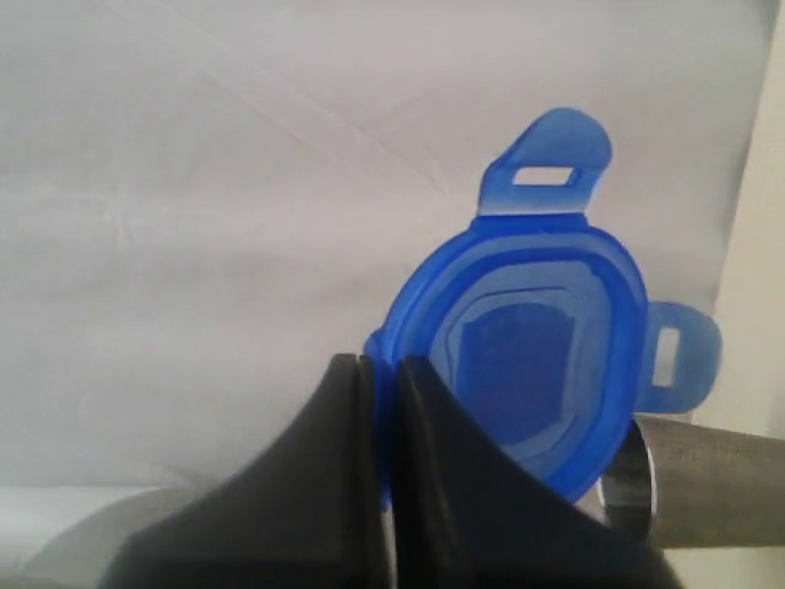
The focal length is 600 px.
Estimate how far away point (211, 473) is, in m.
0.544
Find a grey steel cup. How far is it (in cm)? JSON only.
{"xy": [698, 481], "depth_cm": 34.2}
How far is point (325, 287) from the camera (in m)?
0.513
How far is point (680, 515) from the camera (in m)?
0.339
